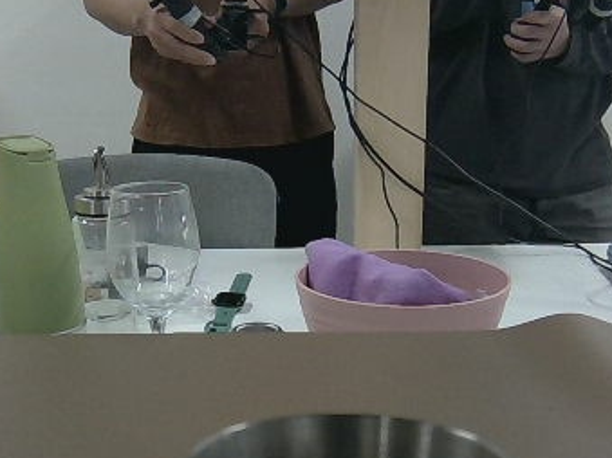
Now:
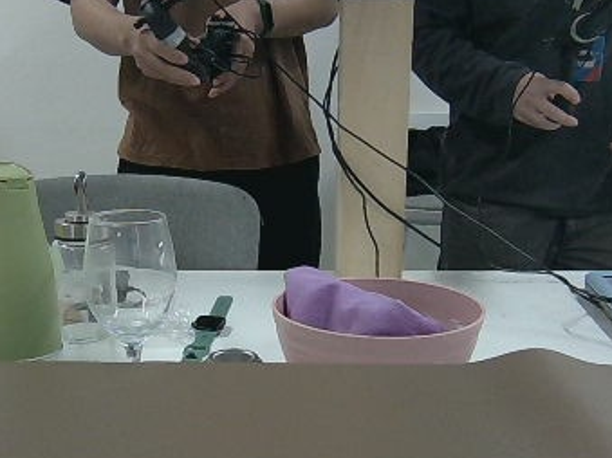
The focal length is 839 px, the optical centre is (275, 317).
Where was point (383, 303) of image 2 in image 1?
[409, 274]
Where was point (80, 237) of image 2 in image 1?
[100, 212]
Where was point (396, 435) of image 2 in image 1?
[430, 399]
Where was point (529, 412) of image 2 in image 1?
[564, 375]
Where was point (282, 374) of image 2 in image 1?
[310, 342]
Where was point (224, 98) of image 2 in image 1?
[239, 76]
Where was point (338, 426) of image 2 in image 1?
[370, 392]
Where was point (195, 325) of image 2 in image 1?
[216, 302]
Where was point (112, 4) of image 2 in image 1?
out of view
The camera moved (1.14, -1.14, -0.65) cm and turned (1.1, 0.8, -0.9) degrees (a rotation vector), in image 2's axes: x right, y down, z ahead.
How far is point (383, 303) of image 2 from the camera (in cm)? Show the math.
In image 1: (409, 274)
Lens distortion: small
Corrected for the turn = (409, 274) rotated by (-1.1, -0.8, 0.9) degrees = (397, 292)
Parallax in x = 397 - 383 = 14 px
Pixels from centre = 397 - 275 = 122 px
Depth = (focal length * move right - pixels from centre * move ahead) / parallax = (839 * 1.14 - 122 * (-0.65)) / 14 = (956.46 - (-79.3)) / 14 = 1035.76 / 14 = 74.0 cm
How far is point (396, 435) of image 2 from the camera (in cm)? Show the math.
In image 1: (430, 399)
Lens distortion: small
Corrected for the turn = (430, 399) rotated by (-1.1, -0.8, 0.9) degrees = (417, 417)
Parallax in x = 417 - 396 = 21 px
Pixels from centre = 417 - 275 = 142 px
Depth = (focal length * move right - pixels from centre * move ahead) / parallax = (839 * 1.14 - 142 * (-0.65)) / 21 = (956.46 - (-92.3)) / 21 = 1048.76 / 21 = 49.9 cm
